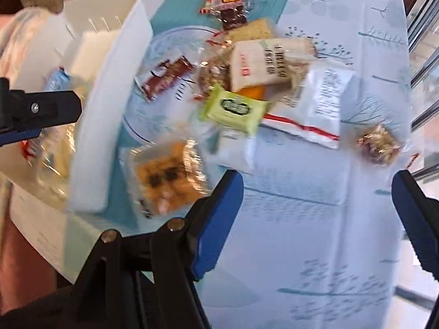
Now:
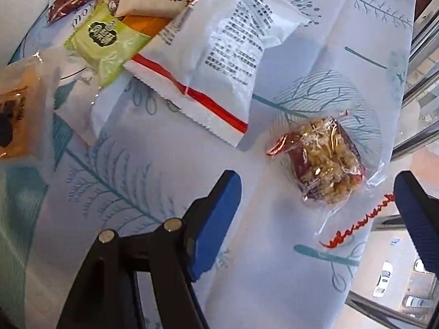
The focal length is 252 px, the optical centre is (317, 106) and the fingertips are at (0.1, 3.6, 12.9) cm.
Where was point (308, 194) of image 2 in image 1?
[377, 162]
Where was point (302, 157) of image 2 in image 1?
[371, 146]
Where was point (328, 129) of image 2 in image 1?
[380, 129]
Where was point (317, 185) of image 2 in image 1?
[382, 157]
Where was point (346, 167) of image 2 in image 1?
[392, 146]
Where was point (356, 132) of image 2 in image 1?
[390, 126]
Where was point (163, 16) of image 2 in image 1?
[265, 84]
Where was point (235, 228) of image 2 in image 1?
[346, 189]
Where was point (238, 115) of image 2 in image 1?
[334, 133]
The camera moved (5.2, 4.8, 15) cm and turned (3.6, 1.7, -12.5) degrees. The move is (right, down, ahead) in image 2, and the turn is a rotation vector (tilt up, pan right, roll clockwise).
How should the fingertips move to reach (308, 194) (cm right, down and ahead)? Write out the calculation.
Same point in image 1: (377, 162)
Lens distortion: too large to triangulate
Depth by eye ≈ 14.1 cm
Right of the camera ≈ -0.6 cm
Down from the camera ≈ 5.1 cm
Offset = (right, down, depth) - fingertips = (-0.6, 5.1, 14.1) - (0.1, 3.6, 12.9) = (-0.7, 1.5, 1.2) cm
Between the fingers? maybe
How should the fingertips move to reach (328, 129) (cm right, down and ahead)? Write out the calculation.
Same point in image 1: (380, 129)
Lens distortion: small
Without the rotation = (380, 129) rotated by (-3.6, -1.7, 12.5) degrees = (365, 157)
Disparity in x = 365 - 328 = 37 px
Pixels from centre = 365 - 317 = 48 px
Depth = (focal length * move right - pixels from centre * move ahead) / disparity = (252 * 5.2 - 48 * 15) / 37 = (1310.4 - 720) / 37 = 590.4 / 37 = 16.0 cm
Right of the camera = (x - centre x) * depth / focal length = (328 - 317) * 16.0 / 252 = 0.7 cm
Down from the camera = (y - centre y) * depth / focal length = (129 - 106) * 16.0 / 252 = 1.5 cm
Offset = (right, down, depth) - fingertips = (0.7, 1.5, 16.0) - (0.1, 3.6, 12.9) = (0.6, -2.1, 3.1) cm
Between the fingers? no
